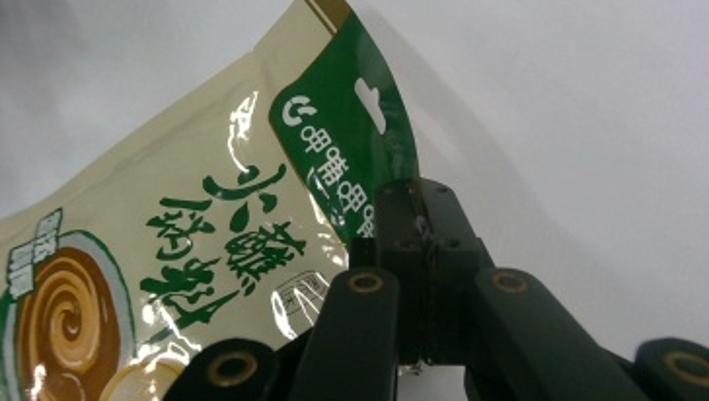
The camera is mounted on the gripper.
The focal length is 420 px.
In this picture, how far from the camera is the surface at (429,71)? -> I'd estimate 16 cm.
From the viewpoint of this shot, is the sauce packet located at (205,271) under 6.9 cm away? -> No.
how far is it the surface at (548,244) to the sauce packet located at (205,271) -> Somewhere around 11 cm.
